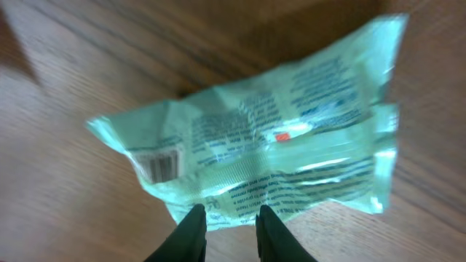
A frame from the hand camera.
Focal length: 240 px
**Must the jaws be moved left so they line up with the pale green foil packet at (277,140)? Return JSON.**
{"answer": false}

**If the gripper moves 6.5 cm in the direction it points, is it still short of the pale green foil packet at (277,140), or not? Return JSON.**
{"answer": false}

**As viewed from the wrist camera, by how much is the pale green foil packet at (277,140) above or below the gripper's line (cm)? Return JSON. Count up as positive.**
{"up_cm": 2.1}

